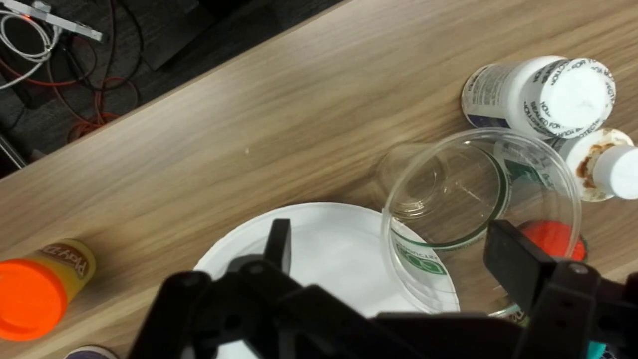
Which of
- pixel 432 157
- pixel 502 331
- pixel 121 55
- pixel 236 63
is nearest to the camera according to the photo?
pixel 502 331

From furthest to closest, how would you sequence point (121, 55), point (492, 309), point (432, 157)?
point (121, 55), point (492, 309), point (432, 157)

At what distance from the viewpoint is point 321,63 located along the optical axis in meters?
0.25

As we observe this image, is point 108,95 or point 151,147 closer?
point 151,147

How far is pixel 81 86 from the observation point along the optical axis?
1.25 m

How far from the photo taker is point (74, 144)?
254 millimetres

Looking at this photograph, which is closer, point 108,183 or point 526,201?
point 108,183

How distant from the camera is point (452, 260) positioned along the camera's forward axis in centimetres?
29.3

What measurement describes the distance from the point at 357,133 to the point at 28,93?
1.45 metres

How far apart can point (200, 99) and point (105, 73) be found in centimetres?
122.8

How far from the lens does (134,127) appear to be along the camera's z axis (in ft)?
0.83

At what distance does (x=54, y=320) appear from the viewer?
0.731ft

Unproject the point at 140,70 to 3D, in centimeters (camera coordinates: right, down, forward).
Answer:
(-61.7, -38.0, 125.0)

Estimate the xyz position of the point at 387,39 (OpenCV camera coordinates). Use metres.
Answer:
(0.045, -0.097, 0.251)

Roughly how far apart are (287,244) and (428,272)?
171mm

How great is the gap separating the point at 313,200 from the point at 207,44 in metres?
1.15

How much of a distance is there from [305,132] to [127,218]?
0.14 m

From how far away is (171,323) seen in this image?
0.294 feet

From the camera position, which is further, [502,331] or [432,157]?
[432,157]

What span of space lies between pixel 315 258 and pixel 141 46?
1.24 meters

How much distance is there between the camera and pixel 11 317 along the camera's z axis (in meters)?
0.23

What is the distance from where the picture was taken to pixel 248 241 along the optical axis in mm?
258

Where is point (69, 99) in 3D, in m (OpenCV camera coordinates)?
(-0.867, -0.281, 1.260)
